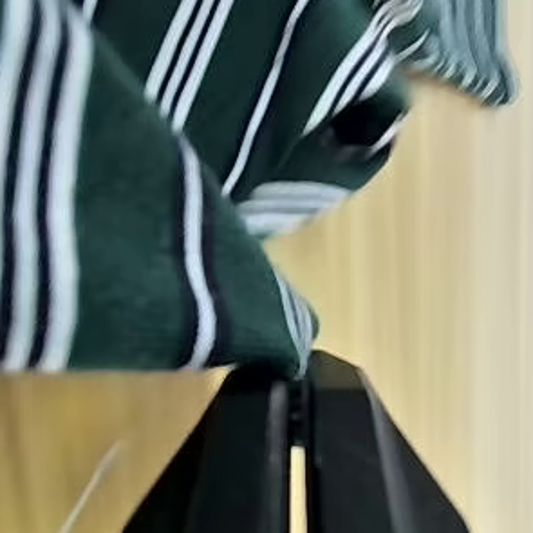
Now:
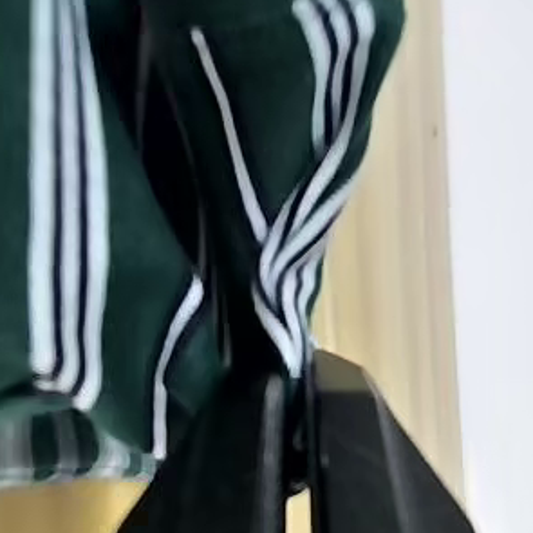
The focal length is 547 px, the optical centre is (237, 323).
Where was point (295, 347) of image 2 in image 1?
moved
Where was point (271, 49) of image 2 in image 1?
moved
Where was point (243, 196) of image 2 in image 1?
moved
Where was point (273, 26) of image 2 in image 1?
moved
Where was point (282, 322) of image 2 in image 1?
moved
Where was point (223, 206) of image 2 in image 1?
moved
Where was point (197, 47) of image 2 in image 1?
moved
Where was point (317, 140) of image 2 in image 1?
moved
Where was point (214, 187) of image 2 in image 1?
moved
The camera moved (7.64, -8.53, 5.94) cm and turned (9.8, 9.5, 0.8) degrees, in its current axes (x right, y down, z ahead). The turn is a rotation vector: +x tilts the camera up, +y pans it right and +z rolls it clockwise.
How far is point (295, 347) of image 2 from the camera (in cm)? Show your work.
Match in image 1: it moved, so can't triangulate
Depth by eye ≈ 8.7 cm
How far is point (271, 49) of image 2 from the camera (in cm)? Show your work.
Match in image 1: it moved, so can't triangulate
Depth by eye ≈ 8.4 cm
